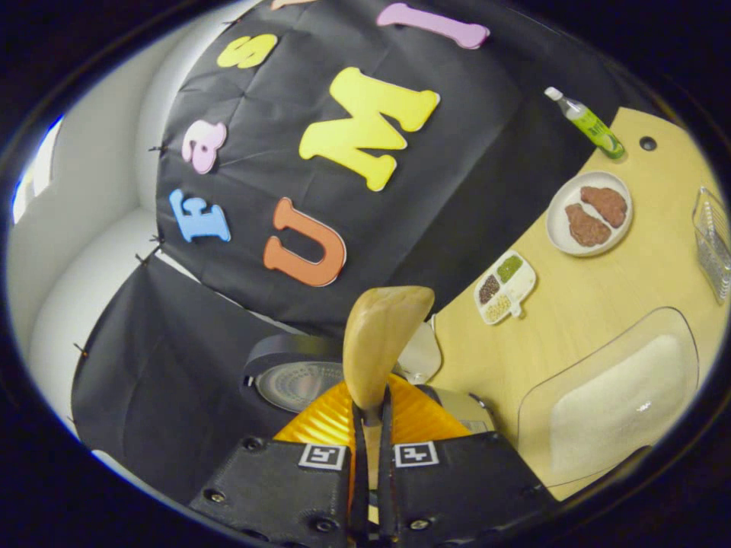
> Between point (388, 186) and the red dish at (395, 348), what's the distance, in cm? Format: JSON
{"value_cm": null}
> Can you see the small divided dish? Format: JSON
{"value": true}
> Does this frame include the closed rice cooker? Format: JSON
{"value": false}
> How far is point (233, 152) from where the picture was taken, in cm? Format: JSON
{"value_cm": 65.9}
